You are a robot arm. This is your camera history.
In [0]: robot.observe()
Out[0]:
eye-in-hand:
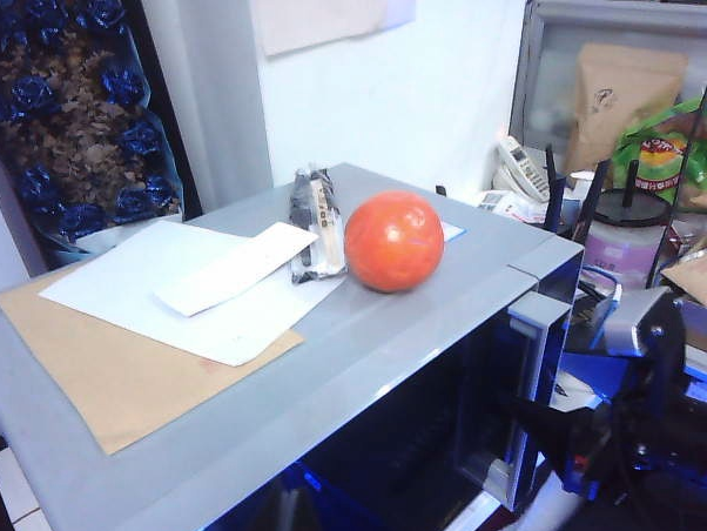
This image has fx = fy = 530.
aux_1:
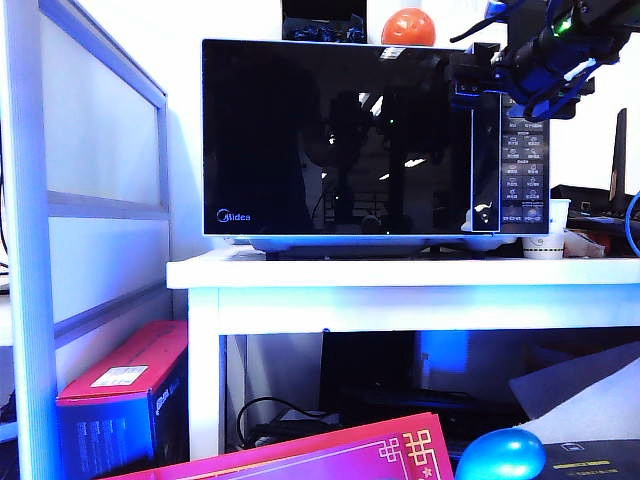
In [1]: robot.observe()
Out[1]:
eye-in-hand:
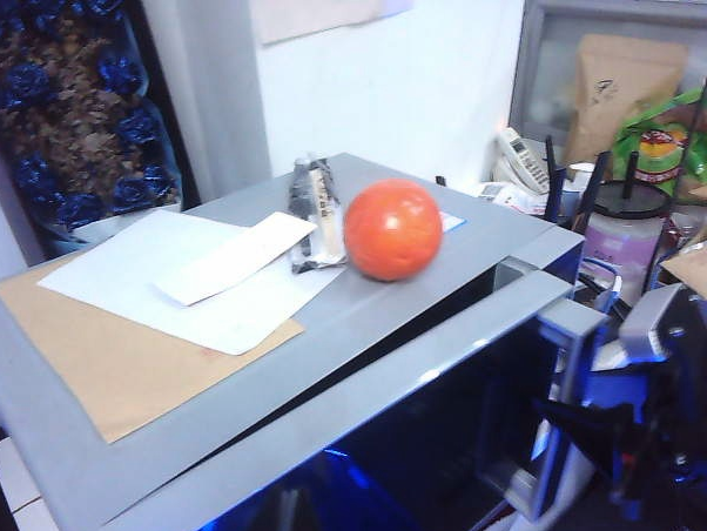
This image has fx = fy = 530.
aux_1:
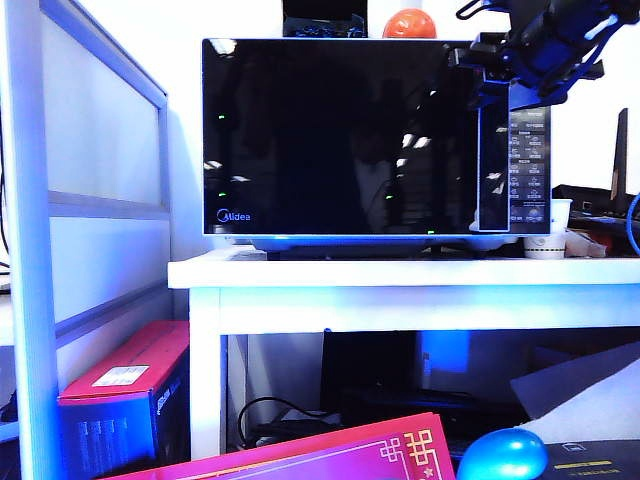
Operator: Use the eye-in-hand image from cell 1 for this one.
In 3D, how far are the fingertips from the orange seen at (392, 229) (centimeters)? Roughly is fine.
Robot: 30cm
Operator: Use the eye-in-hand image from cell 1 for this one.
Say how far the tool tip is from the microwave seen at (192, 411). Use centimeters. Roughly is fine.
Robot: 24cm
